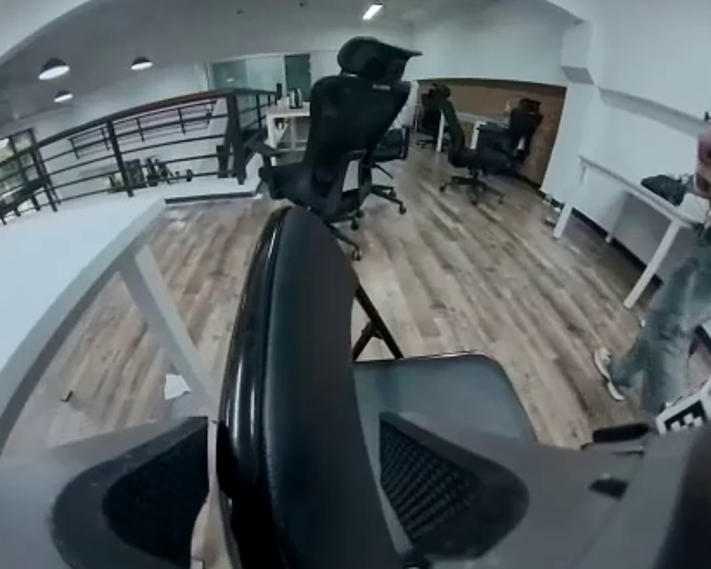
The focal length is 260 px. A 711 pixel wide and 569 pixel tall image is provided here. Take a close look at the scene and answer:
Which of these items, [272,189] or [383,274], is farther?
[383,274]

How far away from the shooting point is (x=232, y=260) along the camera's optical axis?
60.30 inches

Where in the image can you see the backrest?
(300, 412)

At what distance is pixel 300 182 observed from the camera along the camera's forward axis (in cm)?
121.1

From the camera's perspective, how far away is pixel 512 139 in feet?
10.62

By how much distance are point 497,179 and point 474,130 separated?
0.78m

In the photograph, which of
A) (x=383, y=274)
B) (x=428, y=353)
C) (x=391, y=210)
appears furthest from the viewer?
(x=391, y=210)

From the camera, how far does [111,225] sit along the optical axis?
0.875 ft

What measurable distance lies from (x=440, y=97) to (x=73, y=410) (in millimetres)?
3933

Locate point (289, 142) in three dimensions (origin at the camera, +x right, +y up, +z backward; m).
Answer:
(-1.040, 2.446, -4.059)

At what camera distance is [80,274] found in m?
0.19

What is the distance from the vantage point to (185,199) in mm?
2265

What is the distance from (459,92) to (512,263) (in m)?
4.79

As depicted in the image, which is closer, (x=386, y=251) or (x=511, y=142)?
(x=386, y=251)

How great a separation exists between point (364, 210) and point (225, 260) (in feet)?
4.16

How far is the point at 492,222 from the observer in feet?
7.73

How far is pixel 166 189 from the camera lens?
240.1cm

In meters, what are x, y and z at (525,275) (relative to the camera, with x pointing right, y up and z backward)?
(1.164, 0.062, -1.714)
